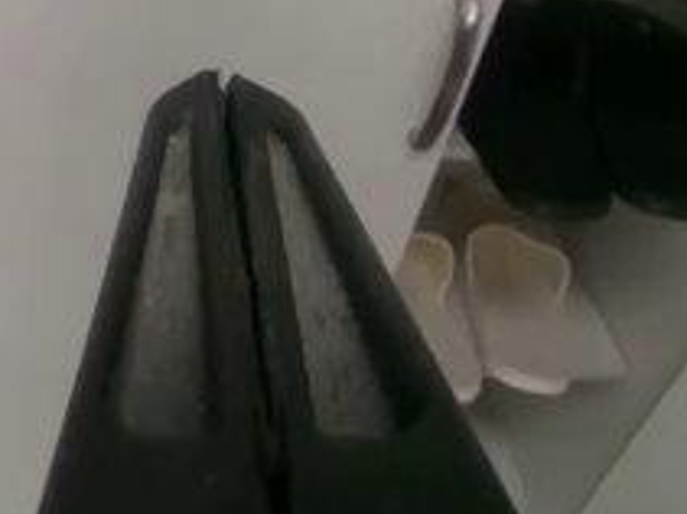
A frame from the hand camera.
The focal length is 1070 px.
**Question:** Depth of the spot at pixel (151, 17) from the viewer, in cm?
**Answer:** 28.7

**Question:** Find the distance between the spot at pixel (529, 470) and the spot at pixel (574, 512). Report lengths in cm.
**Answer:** 5.3

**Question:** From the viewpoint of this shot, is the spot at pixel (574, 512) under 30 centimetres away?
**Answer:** nope

